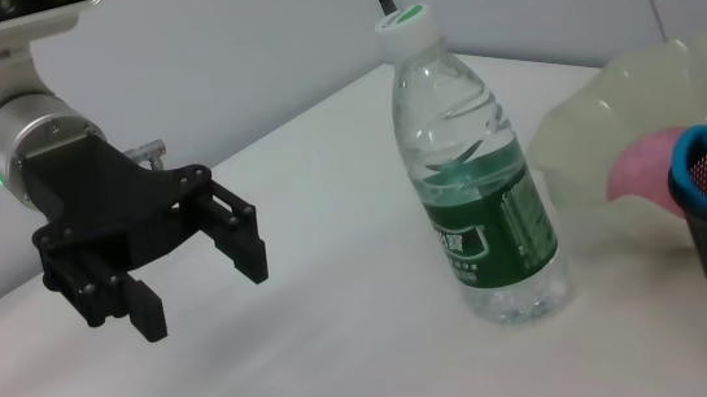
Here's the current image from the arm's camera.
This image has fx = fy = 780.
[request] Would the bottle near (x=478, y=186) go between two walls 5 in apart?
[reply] Yes.
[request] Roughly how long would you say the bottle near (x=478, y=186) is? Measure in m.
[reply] 0.18
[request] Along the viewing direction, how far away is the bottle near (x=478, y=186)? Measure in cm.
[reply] 40
